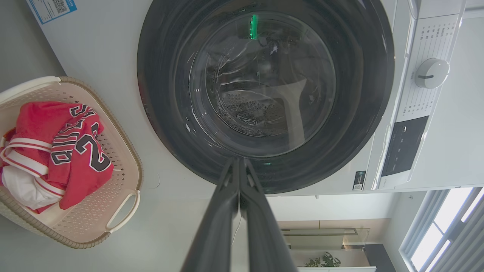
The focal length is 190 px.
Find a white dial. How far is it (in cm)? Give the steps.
Location: (432, 71)
Edge pixels: (428, 88), (435, 58)
Size in the image = √((435 - 428)² + (88 - 58)²) = 31 px
True size ≈ 4.6 cm
Distance from the camera = focal length × true size / size in the image = 190 × 4.6 / 31 = 28.2 cm
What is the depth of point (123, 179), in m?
0.394
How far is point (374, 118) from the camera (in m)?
0.302
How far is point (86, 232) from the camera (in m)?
0.312
